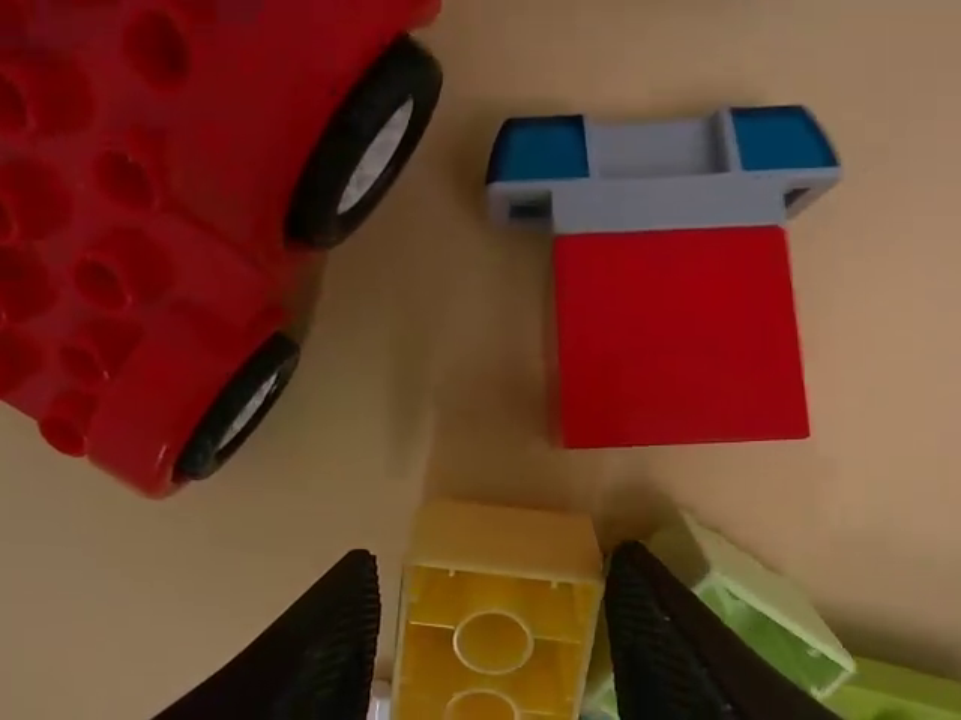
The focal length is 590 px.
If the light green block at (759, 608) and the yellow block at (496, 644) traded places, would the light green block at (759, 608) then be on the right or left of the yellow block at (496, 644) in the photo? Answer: left
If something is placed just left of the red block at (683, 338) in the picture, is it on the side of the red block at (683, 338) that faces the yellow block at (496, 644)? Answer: yes
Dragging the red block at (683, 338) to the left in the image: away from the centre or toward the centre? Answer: toward the centre
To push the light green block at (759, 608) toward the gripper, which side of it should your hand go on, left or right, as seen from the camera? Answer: right
